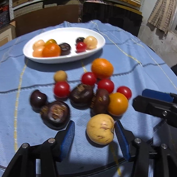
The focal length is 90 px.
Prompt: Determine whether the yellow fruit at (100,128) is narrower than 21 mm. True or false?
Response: False

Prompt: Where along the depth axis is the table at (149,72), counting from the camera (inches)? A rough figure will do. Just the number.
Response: 10

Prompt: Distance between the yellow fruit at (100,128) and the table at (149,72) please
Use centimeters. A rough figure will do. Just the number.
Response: 24

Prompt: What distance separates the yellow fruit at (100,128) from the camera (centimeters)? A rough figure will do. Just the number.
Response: 10

